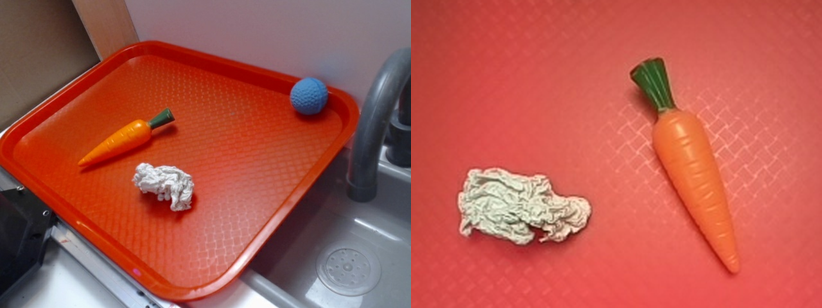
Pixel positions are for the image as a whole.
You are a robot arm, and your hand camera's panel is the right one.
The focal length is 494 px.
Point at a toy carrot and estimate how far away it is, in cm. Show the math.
Pixel: (693, 169)
Edge pixels: (640, 62), (738, 257)
Apparent size = sqrt((738 - 640)^2 + (257 - 62)^2) = 218 px
True size: about 12.5 cm
Distance = focal length * true size / apparent size = 494 * 12.5 / 218 = 28.3 cm
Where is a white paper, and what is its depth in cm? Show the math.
Pixel: (520, 206)
Edge pixels: (457, 198), (587, 219)
Apparent size = sqrt((587 - 457)^2 + (219 - 198)^2) = 132 px
True size: about 7.5 cm
Distance = focal length * true size / apparent size = 494 * 7.5 / 132 = 28.1 cm
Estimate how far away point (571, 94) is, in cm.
30.4
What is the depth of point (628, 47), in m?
0.306
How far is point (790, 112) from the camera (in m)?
0.300
